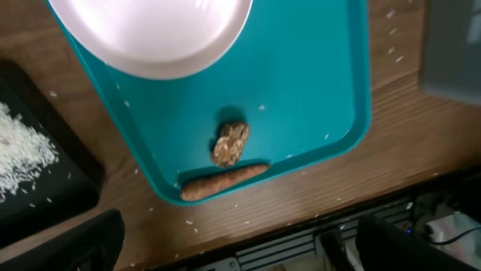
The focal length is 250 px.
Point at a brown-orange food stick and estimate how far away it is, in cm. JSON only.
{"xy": [224, 181], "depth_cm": 32.0}
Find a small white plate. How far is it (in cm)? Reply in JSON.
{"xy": [150, 30], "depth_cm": 24.7}
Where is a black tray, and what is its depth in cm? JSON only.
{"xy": [45, 196], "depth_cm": 30.8}
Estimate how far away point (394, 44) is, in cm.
30.2
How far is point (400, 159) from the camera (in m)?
0.382
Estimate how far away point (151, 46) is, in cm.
25.2
